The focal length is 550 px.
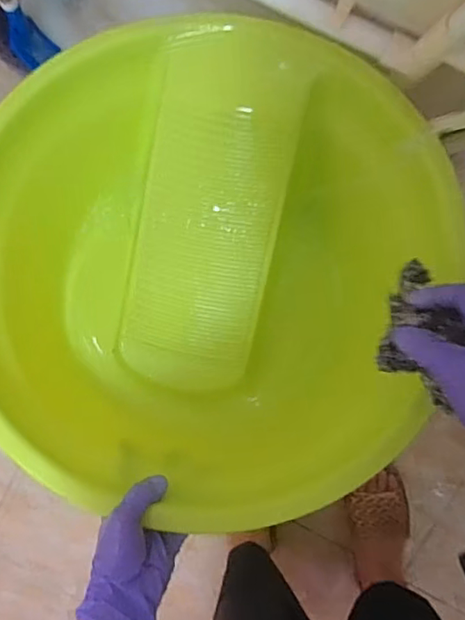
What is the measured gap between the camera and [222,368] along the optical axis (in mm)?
619

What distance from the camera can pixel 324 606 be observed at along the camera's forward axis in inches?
33.53

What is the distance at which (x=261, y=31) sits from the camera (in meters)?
0.56

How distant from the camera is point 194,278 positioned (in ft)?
1.98

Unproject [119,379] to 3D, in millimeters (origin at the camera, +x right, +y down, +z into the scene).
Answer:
(-137, 82, 650)

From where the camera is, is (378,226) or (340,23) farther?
(378,226)

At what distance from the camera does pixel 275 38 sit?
1.833ft

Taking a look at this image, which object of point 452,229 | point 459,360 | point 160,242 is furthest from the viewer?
point 160,242

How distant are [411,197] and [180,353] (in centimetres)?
28.9

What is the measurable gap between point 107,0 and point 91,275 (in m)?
0.39

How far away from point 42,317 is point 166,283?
147 millimetres

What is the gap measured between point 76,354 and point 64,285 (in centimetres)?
8.2

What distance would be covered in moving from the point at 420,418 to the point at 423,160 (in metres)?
0.24

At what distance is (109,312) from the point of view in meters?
0.67

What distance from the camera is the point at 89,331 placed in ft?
2.15

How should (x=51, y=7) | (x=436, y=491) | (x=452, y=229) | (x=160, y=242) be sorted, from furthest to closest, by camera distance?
(x=436, y=491)
(x=51, y=7)
(x=160, y=242)
(x=452, y=229)

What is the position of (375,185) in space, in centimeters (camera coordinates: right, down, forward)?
(14.7, -13.1, 58.4)

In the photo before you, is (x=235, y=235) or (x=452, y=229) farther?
(x=235, y=235)

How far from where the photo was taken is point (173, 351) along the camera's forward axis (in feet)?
2.00

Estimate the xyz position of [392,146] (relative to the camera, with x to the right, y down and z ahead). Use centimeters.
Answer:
(15.7, -16.4, 55.6)

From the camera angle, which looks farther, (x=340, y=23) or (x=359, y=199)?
(x=359, y=199)

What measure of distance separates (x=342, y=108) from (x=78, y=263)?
341 millimetres

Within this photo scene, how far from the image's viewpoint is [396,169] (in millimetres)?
561
